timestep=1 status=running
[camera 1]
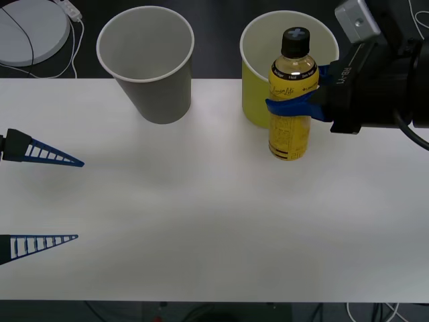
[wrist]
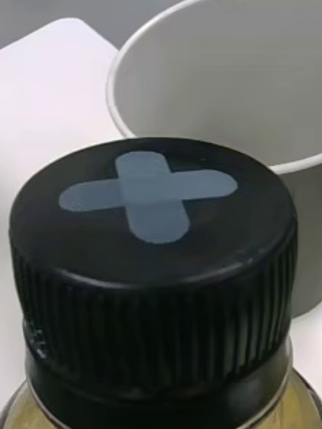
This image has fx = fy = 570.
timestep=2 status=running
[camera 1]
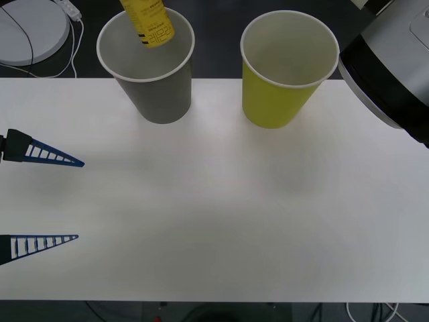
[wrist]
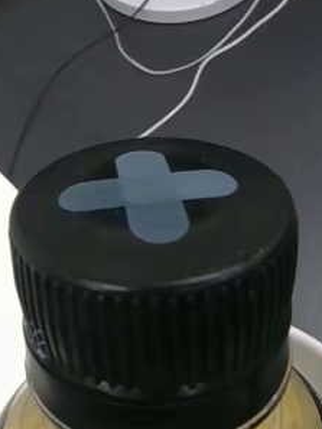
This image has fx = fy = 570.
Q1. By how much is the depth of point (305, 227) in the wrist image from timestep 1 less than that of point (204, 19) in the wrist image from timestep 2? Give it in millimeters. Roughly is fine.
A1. 1268 mm

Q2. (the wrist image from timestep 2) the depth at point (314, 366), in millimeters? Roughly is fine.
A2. 278 mm

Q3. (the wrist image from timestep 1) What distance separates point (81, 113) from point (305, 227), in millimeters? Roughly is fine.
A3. 459 mm

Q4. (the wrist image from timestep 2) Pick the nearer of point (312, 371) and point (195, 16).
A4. Point (312, 371)

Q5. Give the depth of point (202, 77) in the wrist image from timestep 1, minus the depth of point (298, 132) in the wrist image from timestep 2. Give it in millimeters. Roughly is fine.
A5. -942 mm

